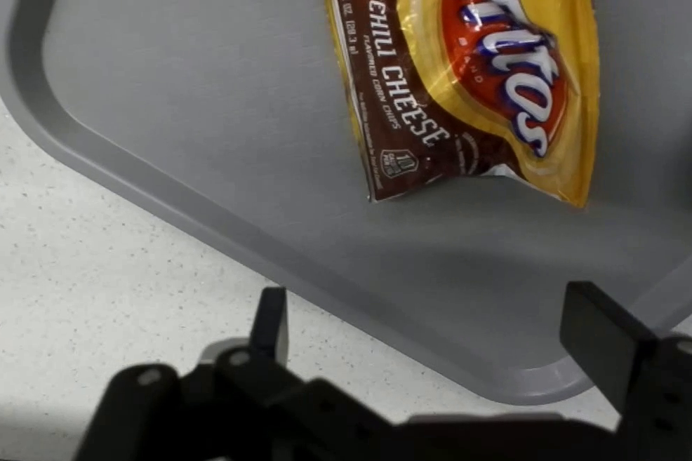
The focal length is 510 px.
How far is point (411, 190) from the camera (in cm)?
29.9
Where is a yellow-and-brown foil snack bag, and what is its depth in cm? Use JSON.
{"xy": [472, 71], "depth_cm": 22.4}
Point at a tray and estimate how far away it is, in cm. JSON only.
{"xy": [175, 95], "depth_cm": 28.2}
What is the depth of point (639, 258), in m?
0.310
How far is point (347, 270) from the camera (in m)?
0.331
